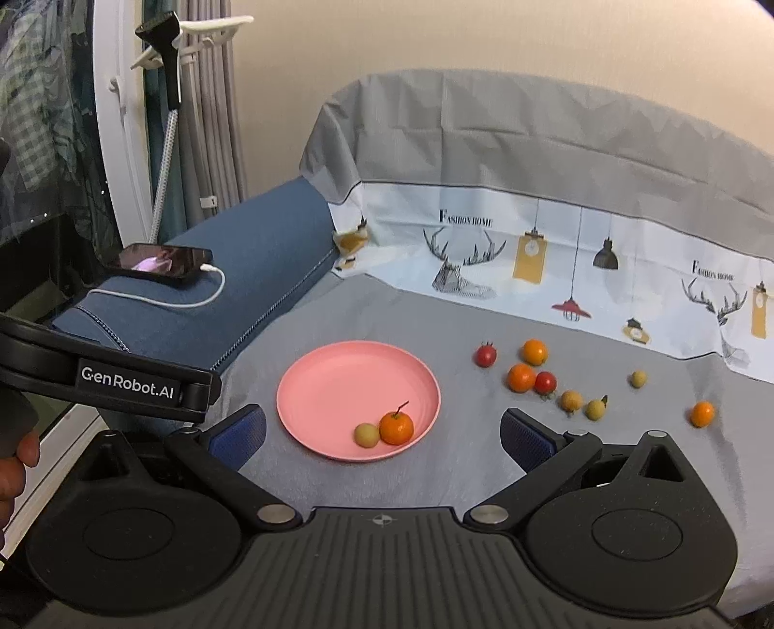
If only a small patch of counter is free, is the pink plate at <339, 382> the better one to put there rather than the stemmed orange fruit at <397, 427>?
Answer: no
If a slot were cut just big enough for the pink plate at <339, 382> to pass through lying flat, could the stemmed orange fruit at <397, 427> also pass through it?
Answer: yes
